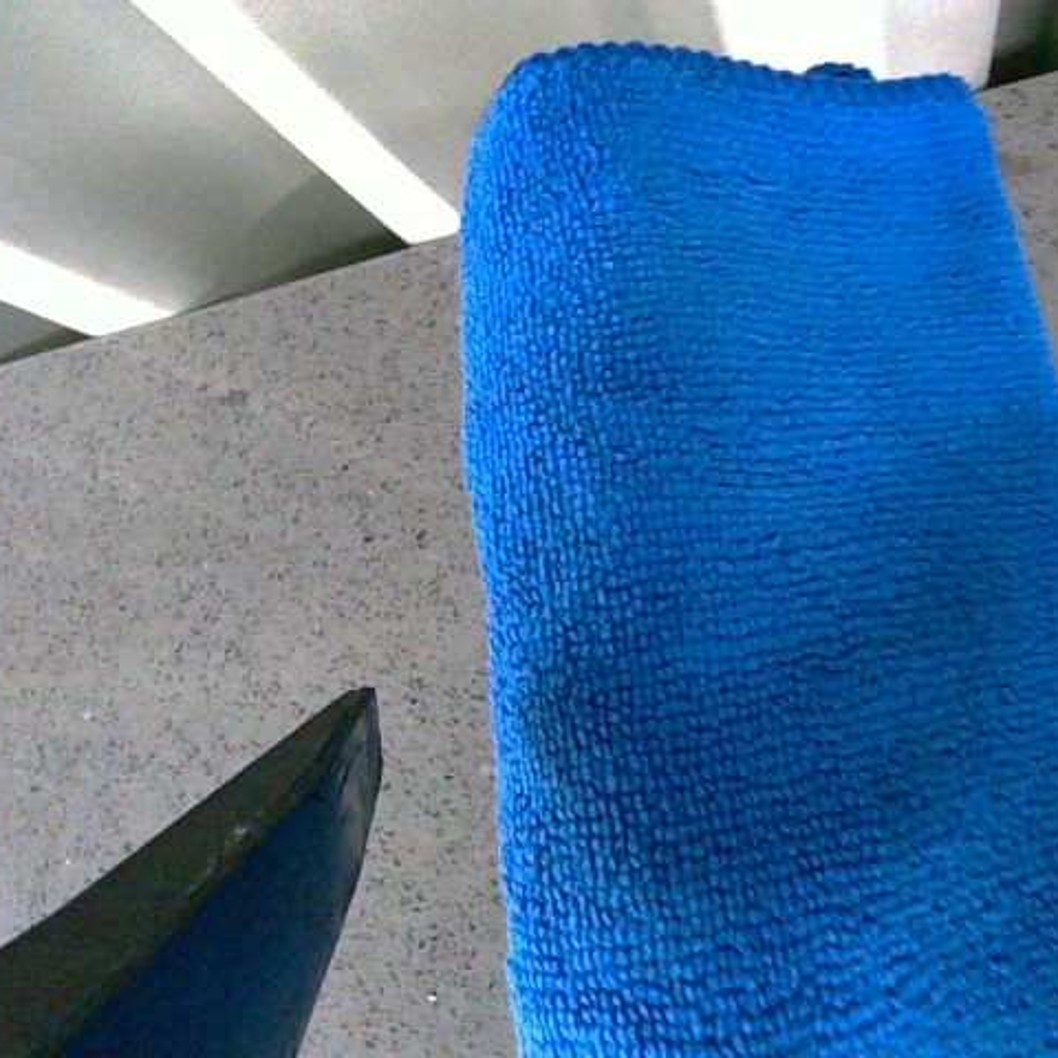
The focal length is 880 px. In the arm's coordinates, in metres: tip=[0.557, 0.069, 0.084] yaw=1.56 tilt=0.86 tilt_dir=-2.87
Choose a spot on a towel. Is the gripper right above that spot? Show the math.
Towel: pixel (781, 576)
Going straight down, the gripper lands at: (738, 733)
Offset right in the image ~ 0.005 m
Offset up in the image ~ 0.021 m
Image right, in the arm's axes = (cos(yaw), sin(yaw)) = (cos(1.56), sin(1.56)) = (0.011, 1.000)
Image up, in the arm's axes = (-sin(yaw), cos(yaw)) = (-1.000, 0.011)
Move = offset right * image right + offset up * image up = 0.005 * (0.011, 1.000) + 0.021 * (-1.000, 0.011) = (-0.021, 0.005) m
New position = tip + move = (0.557, 0.069) + (-0.021, 0.005) = (0.536, 0.074) m
Distance to move = sqrt((-0.021)**2 + 0.005**2) = 0.022 m
Lined up (within 0.02 m)? 0.022 >= 0.02, so no
